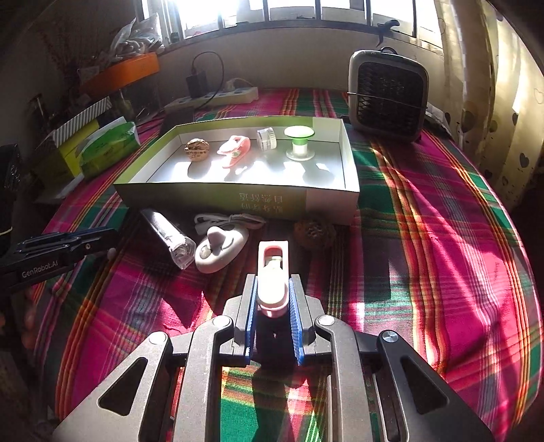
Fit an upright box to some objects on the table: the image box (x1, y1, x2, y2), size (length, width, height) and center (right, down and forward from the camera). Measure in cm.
- white plastic device: [195, 224, 249, 274], [4.1, 2.4, 2.6], [-3.3, 2.1, 13.9] cm

